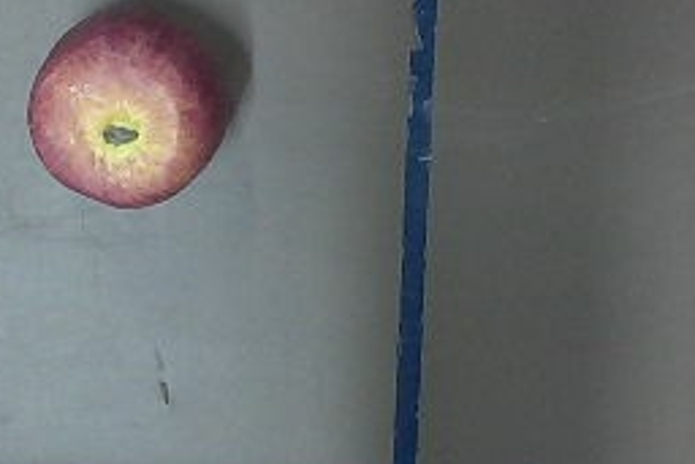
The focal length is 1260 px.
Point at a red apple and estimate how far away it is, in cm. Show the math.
Pixel: (128, 101)
Edges: (75, 188), (183, 25)
Size in pixels = sqrt((183 - 75)**2 + (188 - 25)**2) = 196 px
True size ~ 7.2 cm
Distance from the camera = focal length * true size / size in pixels = 1260 * 7.2 / 196 = 46.3 cm
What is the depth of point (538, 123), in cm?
51.4
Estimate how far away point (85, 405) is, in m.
0.53
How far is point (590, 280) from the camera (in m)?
0.52
